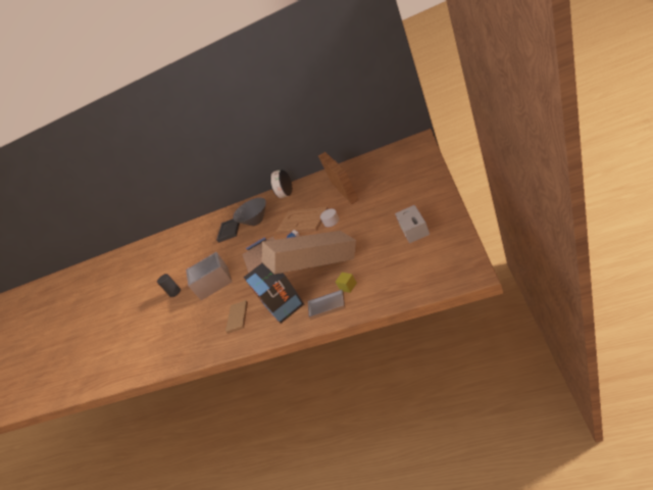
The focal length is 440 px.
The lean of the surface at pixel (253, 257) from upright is 90 deg.
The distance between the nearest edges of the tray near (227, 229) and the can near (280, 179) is 0.141 m.
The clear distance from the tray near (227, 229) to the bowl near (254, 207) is 0.025 m.
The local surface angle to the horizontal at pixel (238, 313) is 1 deg.
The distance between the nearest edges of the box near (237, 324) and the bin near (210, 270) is 0.101 m.
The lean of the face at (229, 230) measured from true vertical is 86 deg.
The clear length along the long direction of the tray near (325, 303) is 0.076 m.
